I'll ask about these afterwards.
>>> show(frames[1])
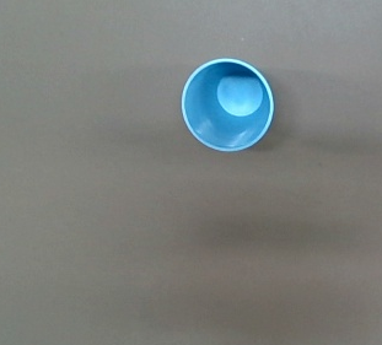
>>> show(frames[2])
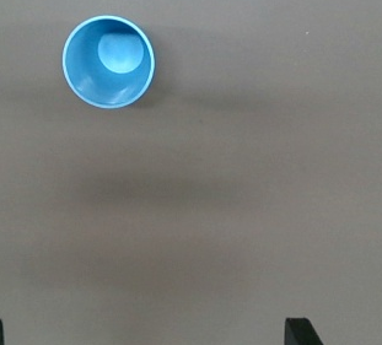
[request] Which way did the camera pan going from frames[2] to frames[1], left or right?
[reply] left
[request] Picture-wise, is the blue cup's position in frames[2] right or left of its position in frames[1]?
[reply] left
